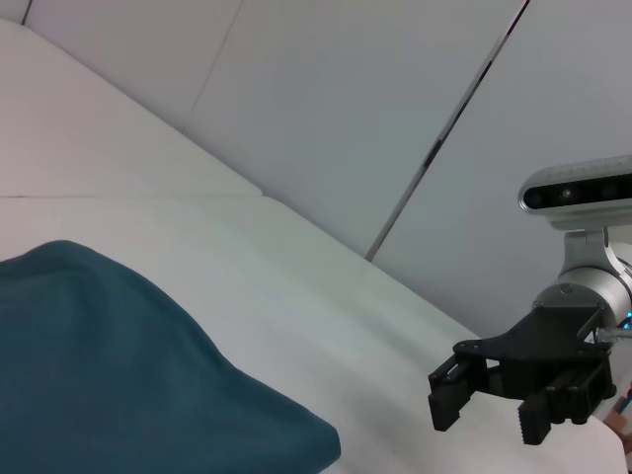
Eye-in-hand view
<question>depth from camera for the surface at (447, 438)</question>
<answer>0.516m</answer>
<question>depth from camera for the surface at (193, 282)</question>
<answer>0.532m</answer>
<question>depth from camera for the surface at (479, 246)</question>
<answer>0.841m</answer>
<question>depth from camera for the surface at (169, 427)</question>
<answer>0.356m</answer>
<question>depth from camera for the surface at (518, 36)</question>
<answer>0.782m</answer>
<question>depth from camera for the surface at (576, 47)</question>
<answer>0.762m</answer>
